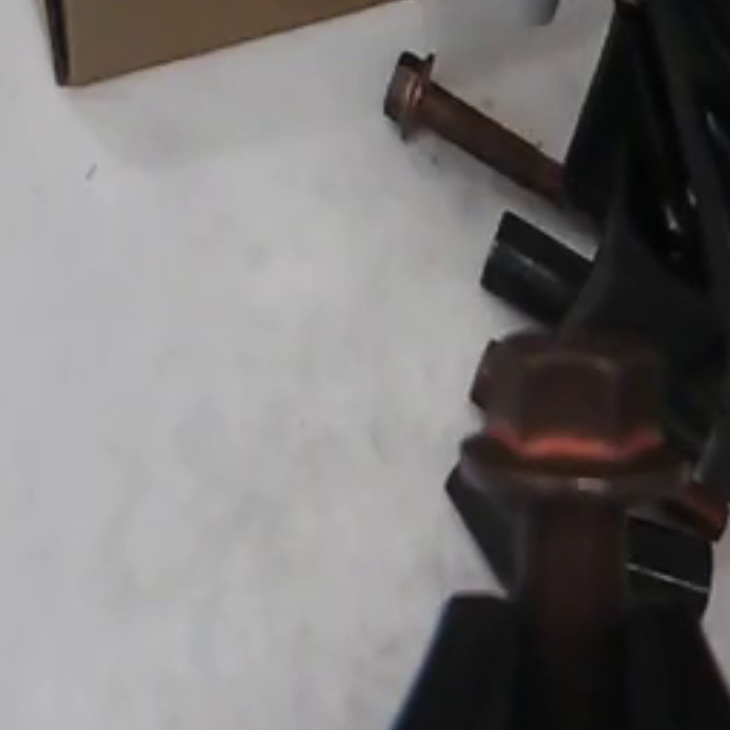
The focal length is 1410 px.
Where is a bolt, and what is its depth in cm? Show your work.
Pixel: (419, 104)
Endpoints: (393, 78), (533, 193)
Size in pixels = sqrt((533 - 393)^2 + (193 - 78)^2) = 181 px
Real size: about 4.2 cm
Distance = focal length * real size / size in pixels = 1410 * 4.2 / 181 = 32.7 cm
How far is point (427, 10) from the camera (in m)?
0.357
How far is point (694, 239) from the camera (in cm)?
24.6
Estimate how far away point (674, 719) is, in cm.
9.7
